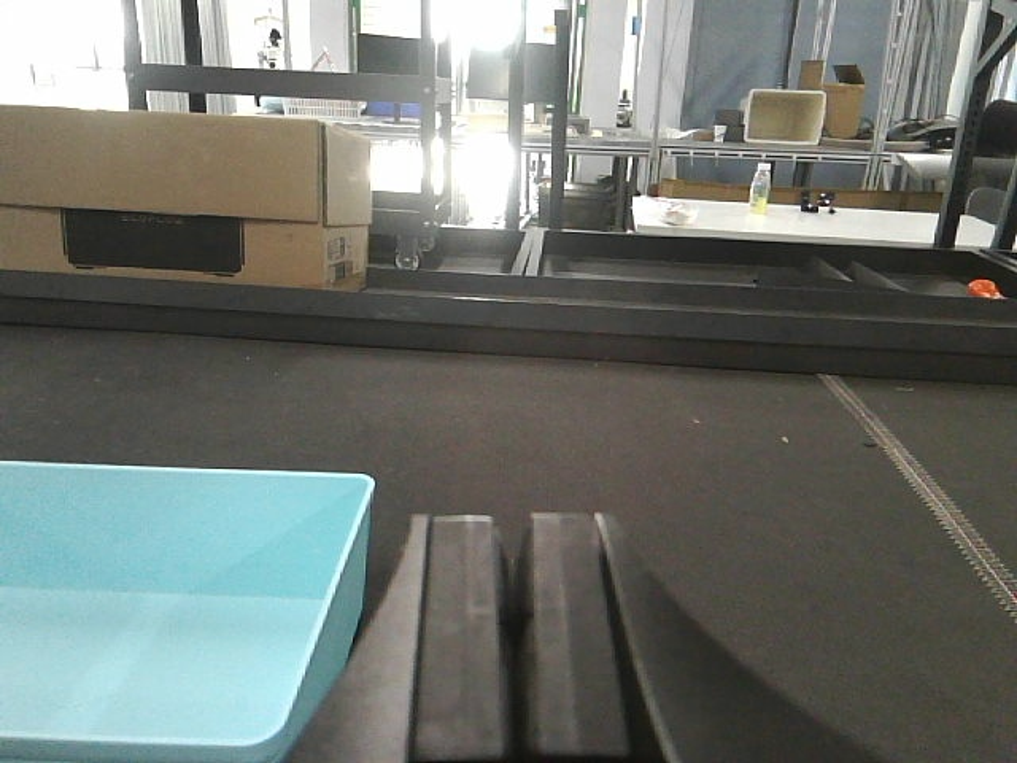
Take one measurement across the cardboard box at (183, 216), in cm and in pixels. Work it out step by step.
Physical span ≈ 21.4 cm
Edge pixels: (180, 279), (188, 116)
Apparent span = √((188 − 180)² + (279 − 116)²) = 163 px
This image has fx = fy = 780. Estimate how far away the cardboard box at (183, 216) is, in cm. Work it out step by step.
Distance from the camera = focal length × physical span / apparent span = 780 × 21.4 / 163 = 102.4 cm
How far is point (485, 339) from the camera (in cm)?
103.5
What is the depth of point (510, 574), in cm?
9.9
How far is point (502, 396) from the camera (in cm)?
91.4
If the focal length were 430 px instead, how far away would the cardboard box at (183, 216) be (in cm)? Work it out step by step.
Distance from the camera = focal length × physical span / apparent span = 430 × 21.4 / 163 = 56.5 cm
